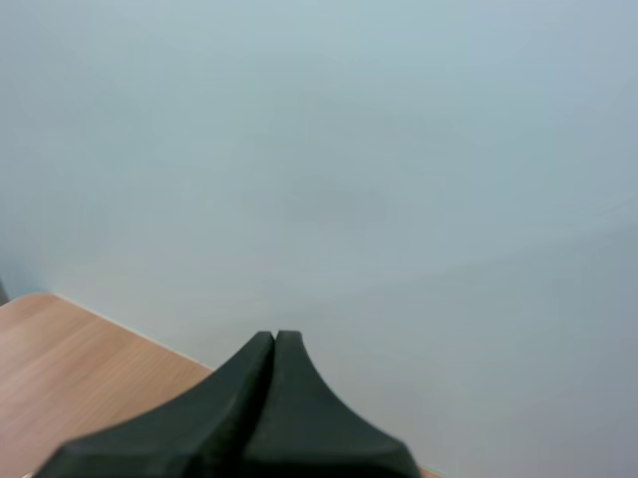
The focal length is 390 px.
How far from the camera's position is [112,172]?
448 mm

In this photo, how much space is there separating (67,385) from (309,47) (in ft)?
1.727

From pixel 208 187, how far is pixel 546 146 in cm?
30.3

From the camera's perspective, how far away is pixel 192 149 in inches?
15.06

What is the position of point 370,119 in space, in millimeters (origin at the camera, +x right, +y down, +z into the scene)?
(38, -96, 298)

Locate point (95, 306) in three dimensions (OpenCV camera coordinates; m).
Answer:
(-0.365, 0.102, 0.618)

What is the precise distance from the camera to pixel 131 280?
0.540 meters

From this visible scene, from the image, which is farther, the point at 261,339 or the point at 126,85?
the point at 126,85

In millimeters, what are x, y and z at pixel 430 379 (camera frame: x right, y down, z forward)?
(114, 144, 403)

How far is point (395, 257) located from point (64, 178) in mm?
432

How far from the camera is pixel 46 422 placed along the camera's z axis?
0.468m

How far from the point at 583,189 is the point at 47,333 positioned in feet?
2.306

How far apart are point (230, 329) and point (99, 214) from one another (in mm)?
227

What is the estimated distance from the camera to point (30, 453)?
0.438 metres

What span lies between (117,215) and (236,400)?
48.2cm

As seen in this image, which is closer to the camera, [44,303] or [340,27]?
[340,27]

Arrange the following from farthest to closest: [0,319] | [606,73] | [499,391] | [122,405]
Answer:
[0,319]
[122,405]
[499,391]
[606,73]

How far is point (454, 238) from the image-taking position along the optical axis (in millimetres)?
319

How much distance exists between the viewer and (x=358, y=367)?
43.8 cm

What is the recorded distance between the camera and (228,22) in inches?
11.97

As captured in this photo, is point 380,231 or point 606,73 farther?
point 380,231

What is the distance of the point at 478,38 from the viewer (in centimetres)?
24.6

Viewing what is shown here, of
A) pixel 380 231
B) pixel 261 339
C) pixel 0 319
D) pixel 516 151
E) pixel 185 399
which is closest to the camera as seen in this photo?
pixel 185 399
